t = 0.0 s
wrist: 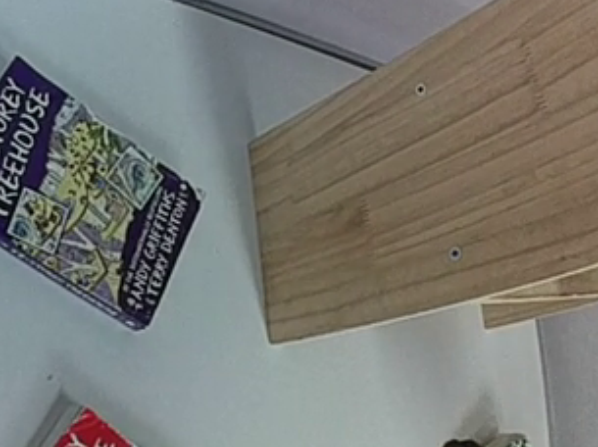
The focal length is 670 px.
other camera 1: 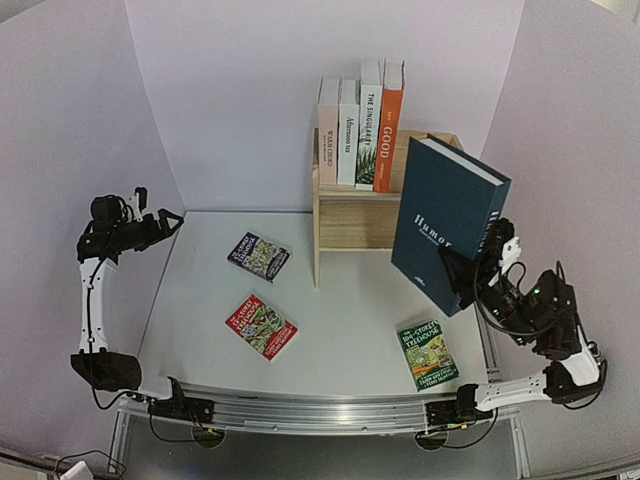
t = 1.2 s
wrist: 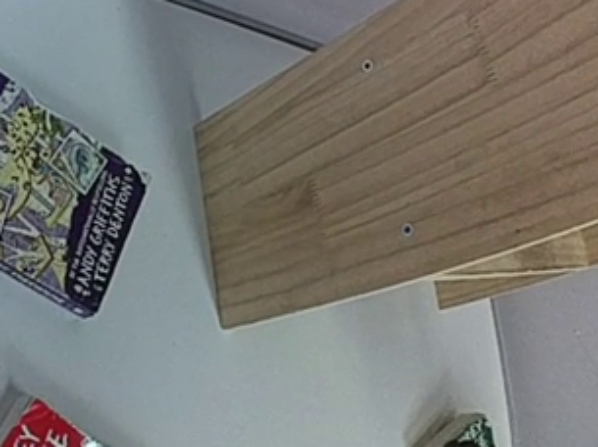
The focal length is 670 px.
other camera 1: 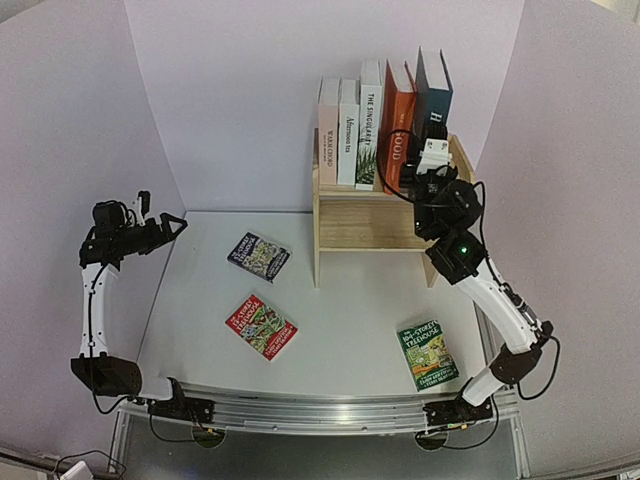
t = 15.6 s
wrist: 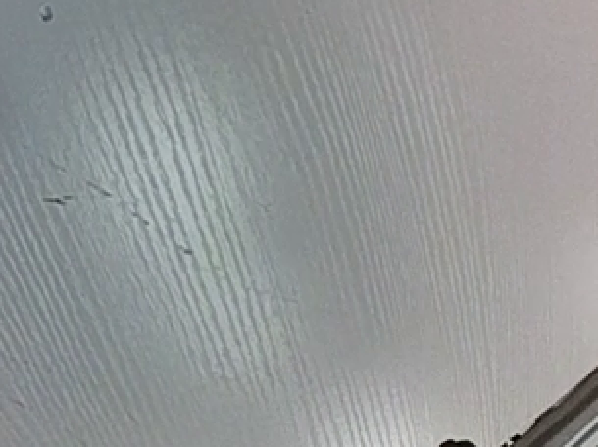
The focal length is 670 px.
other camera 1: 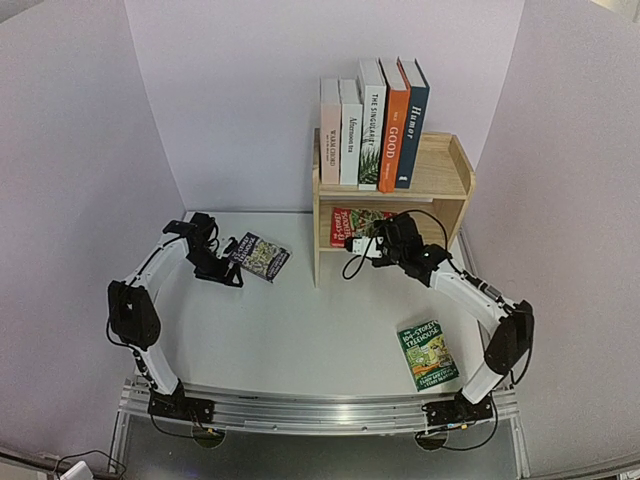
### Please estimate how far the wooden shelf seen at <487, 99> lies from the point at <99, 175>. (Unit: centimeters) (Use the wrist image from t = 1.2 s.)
29.9 centimeters

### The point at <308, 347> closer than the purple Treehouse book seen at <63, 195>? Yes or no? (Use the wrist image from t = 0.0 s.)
no

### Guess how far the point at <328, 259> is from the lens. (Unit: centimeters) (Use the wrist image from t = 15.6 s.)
27.7 centimeters

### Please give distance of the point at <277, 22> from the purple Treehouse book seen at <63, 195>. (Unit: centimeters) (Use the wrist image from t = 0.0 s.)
38.5 centimeters

